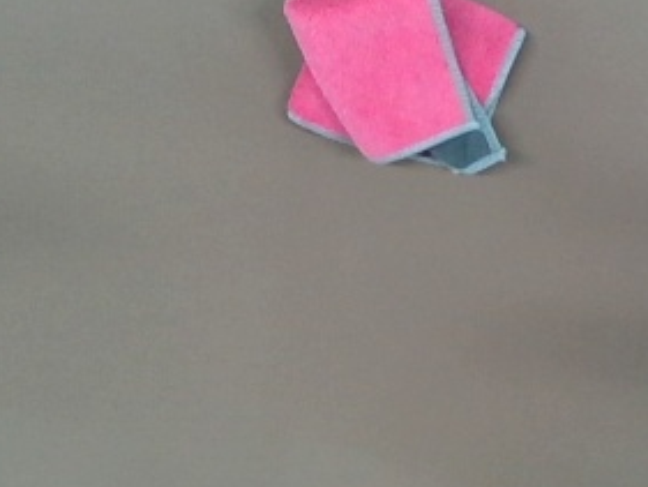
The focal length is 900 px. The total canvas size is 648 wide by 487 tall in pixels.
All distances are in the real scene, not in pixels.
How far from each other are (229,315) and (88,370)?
10.5 centimetres

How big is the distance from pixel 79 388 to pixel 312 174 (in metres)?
0.221

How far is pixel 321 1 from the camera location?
491 mm

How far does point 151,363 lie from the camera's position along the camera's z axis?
62.6cm

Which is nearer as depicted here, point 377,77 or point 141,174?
point 377,77

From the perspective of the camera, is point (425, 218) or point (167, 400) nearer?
point (425, 218)

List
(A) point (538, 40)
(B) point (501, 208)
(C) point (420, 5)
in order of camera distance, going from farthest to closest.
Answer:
(B) point (501, 208)
(A) point (538, 40)
(C) point (420, 5)

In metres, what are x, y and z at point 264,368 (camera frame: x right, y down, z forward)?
(-0.038, 0.083, 0.616)

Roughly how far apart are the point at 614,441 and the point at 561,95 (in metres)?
0.245

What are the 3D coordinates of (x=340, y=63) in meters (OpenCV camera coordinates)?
(0.010, -0.102, 0.504)

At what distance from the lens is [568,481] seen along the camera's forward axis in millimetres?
617

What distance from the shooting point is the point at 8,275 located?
617 millimetres

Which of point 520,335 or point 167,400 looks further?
point 167,400

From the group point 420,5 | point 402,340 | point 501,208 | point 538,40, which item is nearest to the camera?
point 420,5

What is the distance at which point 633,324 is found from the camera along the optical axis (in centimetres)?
57.4

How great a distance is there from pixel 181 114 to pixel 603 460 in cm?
36.7

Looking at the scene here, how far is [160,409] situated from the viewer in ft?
2.087

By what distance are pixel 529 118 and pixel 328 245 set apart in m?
0.152

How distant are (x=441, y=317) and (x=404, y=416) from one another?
7.7 cm

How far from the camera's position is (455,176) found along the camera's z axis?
55.8cm

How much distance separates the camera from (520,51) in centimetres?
53.0

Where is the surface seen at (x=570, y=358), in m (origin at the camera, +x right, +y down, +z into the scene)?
(0.166, 0.078, 0.587)

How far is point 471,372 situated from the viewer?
599 millimetres
